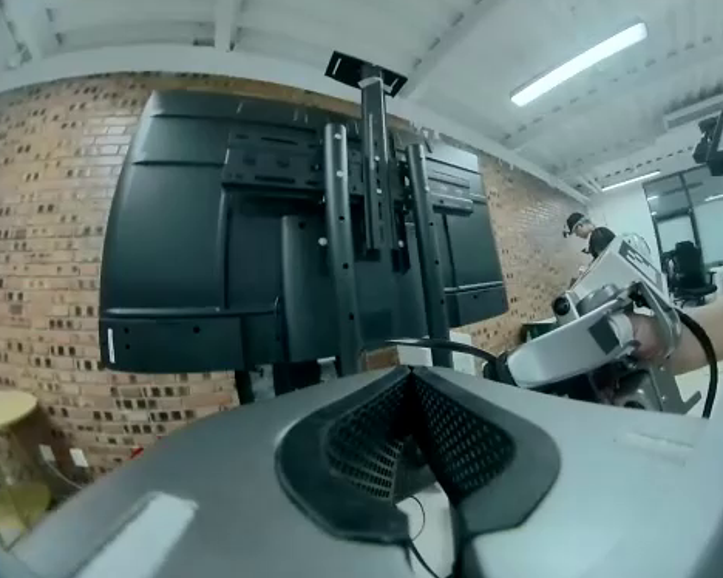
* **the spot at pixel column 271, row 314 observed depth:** 48.2 centimetres.
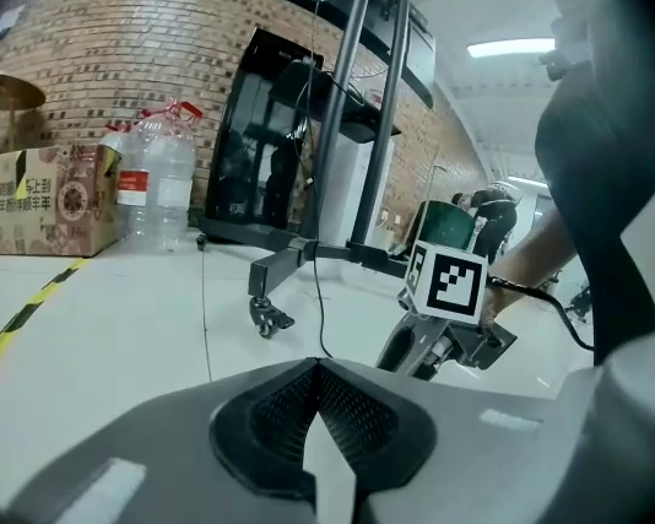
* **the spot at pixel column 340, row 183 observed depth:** 116.5 centimetres.
